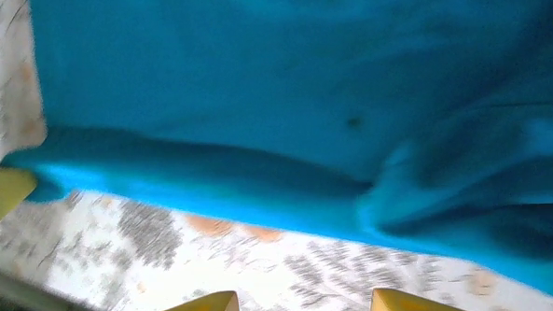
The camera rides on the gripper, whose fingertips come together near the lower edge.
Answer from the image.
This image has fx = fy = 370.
Work out how much the end effector should move sideways and vertically to point at the t-shirt at (x=308, y=58). I need it in cm. 0.3 centimetres to the right, then 4.5 centimetres up
After a 25 centimetres push forward along its pointing axis, is the end effector still shy of the t-shirt at (x=308, y=58)? nope
